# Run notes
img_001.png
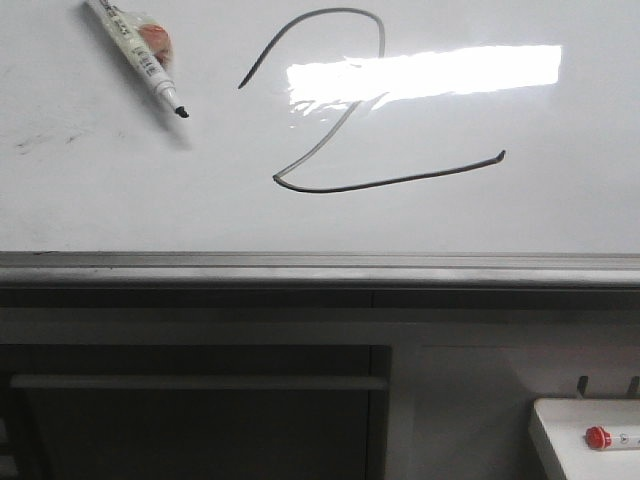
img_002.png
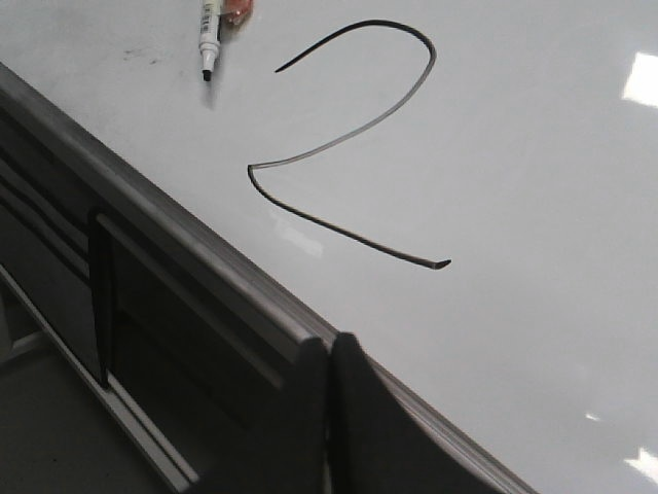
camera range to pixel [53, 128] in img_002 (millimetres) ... 414
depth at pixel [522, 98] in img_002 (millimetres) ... 274
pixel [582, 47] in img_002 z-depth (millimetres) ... 268
